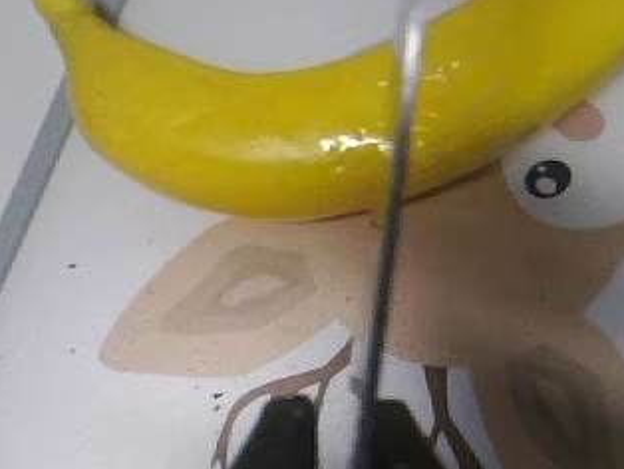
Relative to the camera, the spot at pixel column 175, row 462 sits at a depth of 0.236 m.
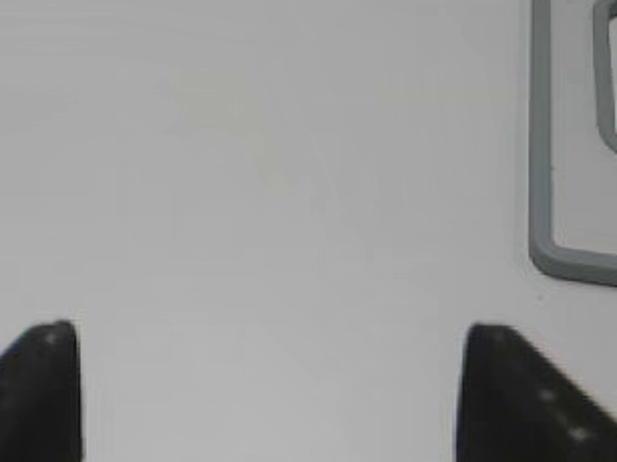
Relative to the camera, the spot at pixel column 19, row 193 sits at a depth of 0.425 m.
